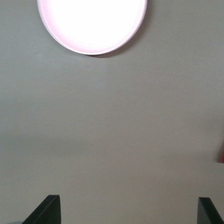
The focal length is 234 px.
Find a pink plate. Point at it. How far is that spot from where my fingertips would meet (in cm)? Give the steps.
Where the fingertips would meet: pixel (129, 210), depth ≈ 16.4 cm
Pink plate: pixel (92, 11), depth ≈ 43.4 cm
Ahead = object depth − fingertip depth = 43.4 − 16.4 = 27.0 cm
Right of the fingertips ≈ -8.6 cm
Down from the fingertips ≈ -26.9 cm
Distance = √(ahead² + right² + down²) = √(27.0² + (-8.6)² + (-26.9)²) = 39.1 cm
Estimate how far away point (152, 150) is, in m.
0.484
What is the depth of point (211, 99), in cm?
45.5
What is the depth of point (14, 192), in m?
0.530
